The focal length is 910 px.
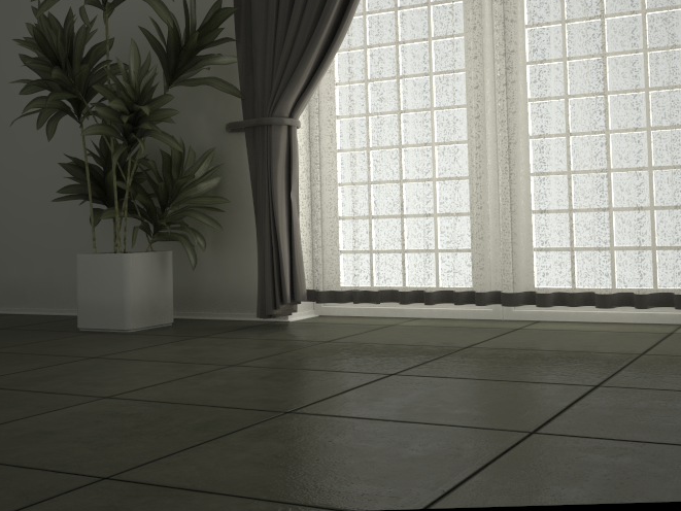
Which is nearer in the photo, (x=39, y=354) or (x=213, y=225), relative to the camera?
(x=39, y=354)

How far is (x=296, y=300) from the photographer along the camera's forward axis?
4.09 m

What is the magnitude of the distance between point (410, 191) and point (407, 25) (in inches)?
29.1

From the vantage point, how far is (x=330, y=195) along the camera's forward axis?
4.22 m

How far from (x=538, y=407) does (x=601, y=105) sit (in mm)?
1722

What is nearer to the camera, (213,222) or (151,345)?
(151,345)

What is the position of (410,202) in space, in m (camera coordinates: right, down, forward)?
(0.31, -0.23, 4.01)

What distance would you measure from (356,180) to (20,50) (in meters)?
2.39

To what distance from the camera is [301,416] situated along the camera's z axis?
220 centimetres

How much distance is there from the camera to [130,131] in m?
4.05

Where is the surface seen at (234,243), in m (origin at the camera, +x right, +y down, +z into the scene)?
(-0.53, -0.06, 4.57)

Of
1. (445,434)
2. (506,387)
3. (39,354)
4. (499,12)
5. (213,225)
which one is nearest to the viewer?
(445,434)

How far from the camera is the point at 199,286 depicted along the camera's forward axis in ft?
15.4

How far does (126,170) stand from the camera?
4.44 m

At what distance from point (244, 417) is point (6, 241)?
11.8 feet

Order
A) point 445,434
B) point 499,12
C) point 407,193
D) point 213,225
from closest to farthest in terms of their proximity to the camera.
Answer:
point 445,434
point 499,12
point 407,193
point 213,225

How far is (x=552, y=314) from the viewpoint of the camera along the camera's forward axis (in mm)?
4036

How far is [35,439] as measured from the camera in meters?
2.06

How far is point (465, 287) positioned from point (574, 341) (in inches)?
26.3

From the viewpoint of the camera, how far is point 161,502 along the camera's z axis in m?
1.56

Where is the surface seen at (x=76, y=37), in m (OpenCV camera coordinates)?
(-1.18, -0.98, 4.05)

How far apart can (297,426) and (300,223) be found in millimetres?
2316
